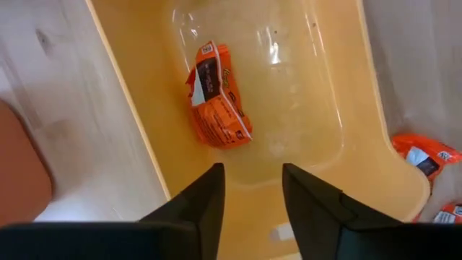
With respect to the gripper tips, the lateral displacement of the yellow basket at pixel (163, 115) is 2.2 inches left.
In the wrist camera image, pointing straight at the yellow basket at pixel (163, 115) requires the gripper to move up.
